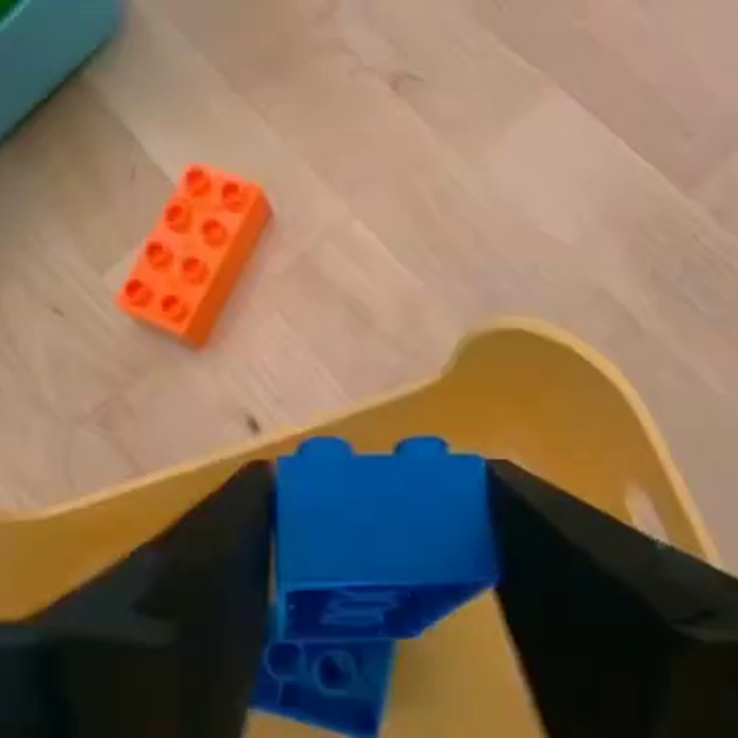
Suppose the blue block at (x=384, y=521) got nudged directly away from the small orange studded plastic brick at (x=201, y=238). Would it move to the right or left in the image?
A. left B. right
B
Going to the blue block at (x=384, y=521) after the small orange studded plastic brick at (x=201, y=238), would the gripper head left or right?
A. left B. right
B
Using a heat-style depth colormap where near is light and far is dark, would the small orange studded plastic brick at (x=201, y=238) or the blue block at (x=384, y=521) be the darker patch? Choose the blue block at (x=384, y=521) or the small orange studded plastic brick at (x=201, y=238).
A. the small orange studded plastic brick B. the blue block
A
